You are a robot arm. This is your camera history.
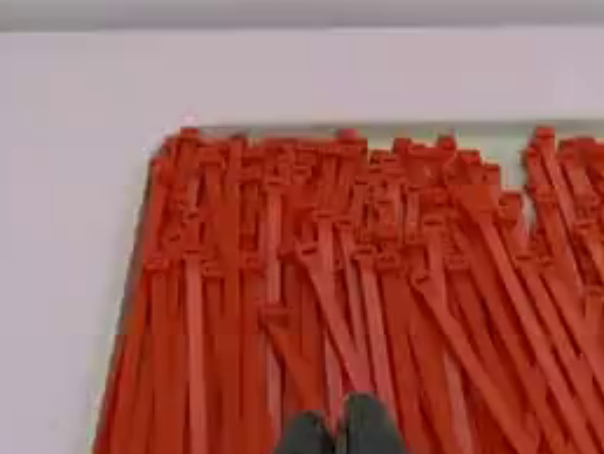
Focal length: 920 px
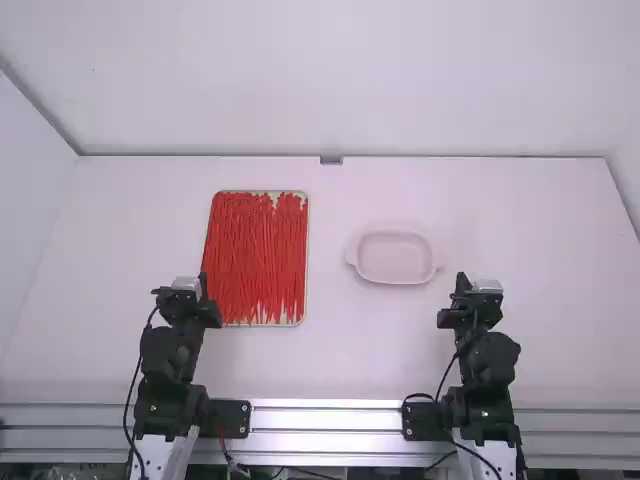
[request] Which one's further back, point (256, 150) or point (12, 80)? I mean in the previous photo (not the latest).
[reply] Point (12, 80)
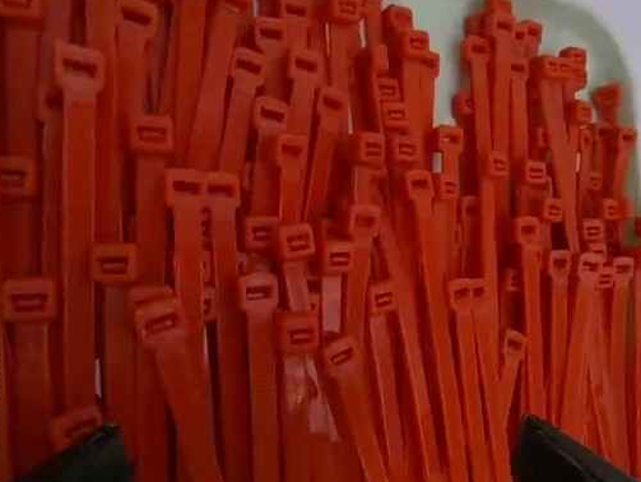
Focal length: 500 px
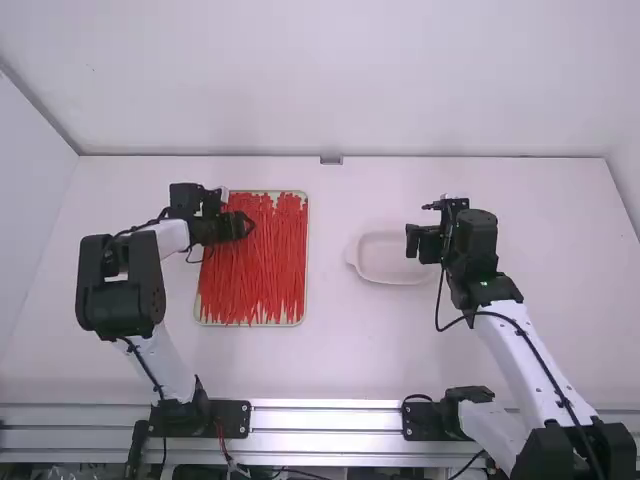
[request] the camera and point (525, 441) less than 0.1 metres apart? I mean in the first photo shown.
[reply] No
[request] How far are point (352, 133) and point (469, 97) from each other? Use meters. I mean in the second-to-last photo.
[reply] 0.049 metres
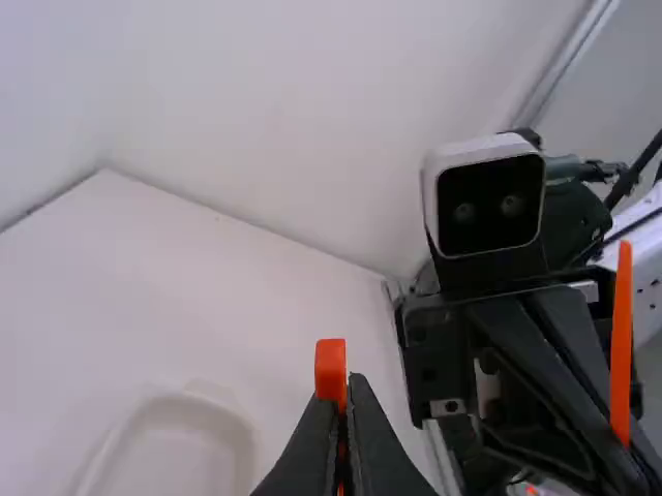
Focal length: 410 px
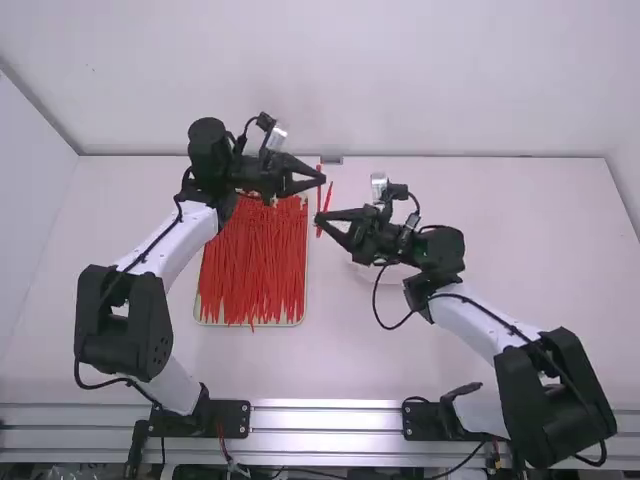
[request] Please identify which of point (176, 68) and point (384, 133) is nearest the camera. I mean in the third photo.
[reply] Point (176, 68)
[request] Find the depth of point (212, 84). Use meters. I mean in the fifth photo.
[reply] 0.814 metres
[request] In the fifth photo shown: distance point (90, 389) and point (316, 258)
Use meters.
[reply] 0.576 metres
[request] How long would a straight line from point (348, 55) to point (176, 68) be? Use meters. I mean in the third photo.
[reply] 0.053 metres
